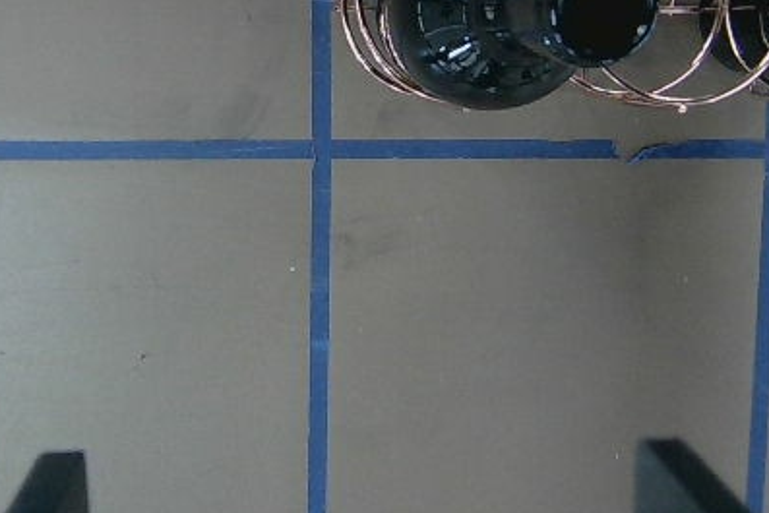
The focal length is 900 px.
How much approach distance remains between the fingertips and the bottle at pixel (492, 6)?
0.117 m.

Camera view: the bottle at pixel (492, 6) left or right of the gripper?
Right.

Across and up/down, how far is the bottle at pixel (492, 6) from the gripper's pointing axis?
0.049 m to the right, 0.086 m up.

